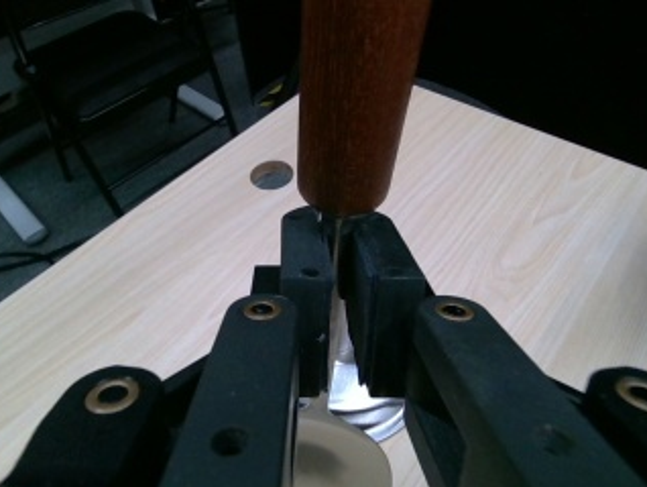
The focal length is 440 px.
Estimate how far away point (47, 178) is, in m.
1.56
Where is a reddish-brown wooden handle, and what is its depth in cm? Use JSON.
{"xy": [361, 33], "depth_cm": 7.2}
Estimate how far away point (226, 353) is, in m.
0.06
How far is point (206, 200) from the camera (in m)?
0.49
